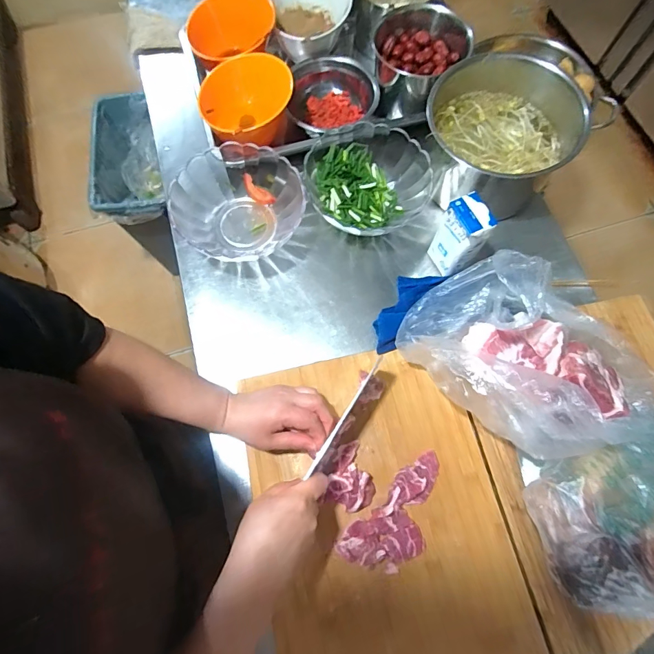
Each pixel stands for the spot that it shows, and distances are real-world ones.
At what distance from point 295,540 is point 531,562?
1.010ft

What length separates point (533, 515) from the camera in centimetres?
44.8

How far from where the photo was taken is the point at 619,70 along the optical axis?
1.90 m

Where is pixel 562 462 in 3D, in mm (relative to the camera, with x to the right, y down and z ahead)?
(272, 157, 451)

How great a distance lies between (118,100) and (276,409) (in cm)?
120.0

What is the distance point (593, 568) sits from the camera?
15.97 inches

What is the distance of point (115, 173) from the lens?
47.49 inches

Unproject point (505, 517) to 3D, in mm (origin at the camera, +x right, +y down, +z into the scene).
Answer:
(224, 239, 490)

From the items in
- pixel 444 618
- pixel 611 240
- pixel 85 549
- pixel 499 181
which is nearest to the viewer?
pixel 85 549

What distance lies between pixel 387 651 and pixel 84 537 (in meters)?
0.38

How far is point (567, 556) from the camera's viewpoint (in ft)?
1.35

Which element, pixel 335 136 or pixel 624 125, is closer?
pixel 335 136

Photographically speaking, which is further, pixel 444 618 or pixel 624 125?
pixel 624 125

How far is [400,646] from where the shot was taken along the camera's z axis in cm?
43.5

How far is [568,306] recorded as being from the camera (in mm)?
509

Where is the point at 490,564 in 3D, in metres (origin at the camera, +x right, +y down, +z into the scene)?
(0.195, 0.284, 0.466)

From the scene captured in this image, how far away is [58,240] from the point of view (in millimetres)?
1644

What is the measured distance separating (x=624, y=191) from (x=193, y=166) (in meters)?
2.24

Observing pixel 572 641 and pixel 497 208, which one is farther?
pixel 497 208

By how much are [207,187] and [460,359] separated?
481mm

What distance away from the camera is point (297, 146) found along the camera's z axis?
64.4 centimetres

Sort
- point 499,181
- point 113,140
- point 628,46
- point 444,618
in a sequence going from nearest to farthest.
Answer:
point 444,618 < point 499,181 < point 113,140 < point 628,46

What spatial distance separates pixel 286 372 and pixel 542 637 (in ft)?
1.42
